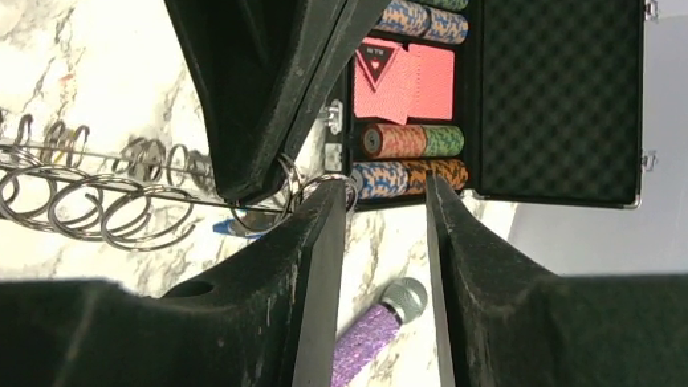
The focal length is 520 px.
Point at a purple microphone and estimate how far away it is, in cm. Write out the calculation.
Location: (402, 304)
Opposite edges: (356, 321), (383, 347)
Span in the image = √((383 − 356)² + (347 − 321)²) = 37 px
Actual span ≈ 4.0 cm
Depth = focal length × actual span / span in the image = 520 × 4.0 / 37 = 56.2 cm
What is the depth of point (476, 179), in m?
0.690
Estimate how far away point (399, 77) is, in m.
0.608
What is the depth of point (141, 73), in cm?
43.8
